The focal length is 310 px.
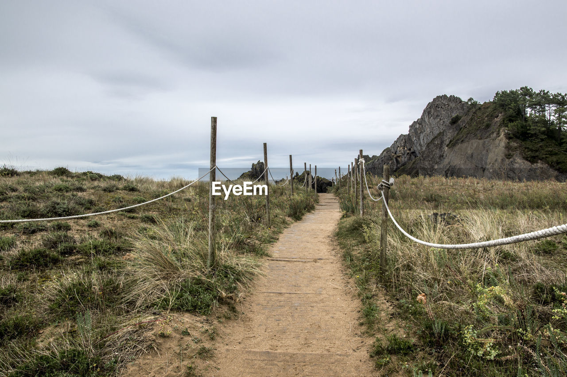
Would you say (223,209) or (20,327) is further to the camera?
(223,209)

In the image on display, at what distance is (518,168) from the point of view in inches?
1235

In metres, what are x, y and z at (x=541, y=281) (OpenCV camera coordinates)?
(3.00, 1.08, 3.57)

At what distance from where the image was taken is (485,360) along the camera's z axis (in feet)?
8.23

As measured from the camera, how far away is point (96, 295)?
3.64m

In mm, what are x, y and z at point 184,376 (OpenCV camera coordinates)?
(-885, 1690, 2756)

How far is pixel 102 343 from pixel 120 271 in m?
1.65

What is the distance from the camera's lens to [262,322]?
12.8 ft

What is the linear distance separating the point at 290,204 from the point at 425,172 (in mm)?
49351

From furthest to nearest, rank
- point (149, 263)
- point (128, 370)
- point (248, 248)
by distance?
point (248, 248), point (149, 263), point (128, 370)

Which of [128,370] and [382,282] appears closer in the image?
[128,370]

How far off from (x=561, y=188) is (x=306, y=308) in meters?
13.9

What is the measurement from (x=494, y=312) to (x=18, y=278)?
5.83m

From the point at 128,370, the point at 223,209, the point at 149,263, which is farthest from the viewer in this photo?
the point at 223,209

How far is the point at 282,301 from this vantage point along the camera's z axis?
4449 millimetres

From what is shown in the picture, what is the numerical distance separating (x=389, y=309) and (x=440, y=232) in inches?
71.6

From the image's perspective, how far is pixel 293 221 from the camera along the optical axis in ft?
35.8

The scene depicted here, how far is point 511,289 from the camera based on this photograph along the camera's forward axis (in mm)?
3086

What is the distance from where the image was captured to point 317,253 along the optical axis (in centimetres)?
684

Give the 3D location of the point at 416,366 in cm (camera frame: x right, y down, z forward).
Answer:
(115, 155, 267)

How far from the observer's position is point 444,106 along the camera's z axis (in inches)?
2315

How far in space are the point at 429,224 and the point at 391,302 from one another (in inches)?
98.4
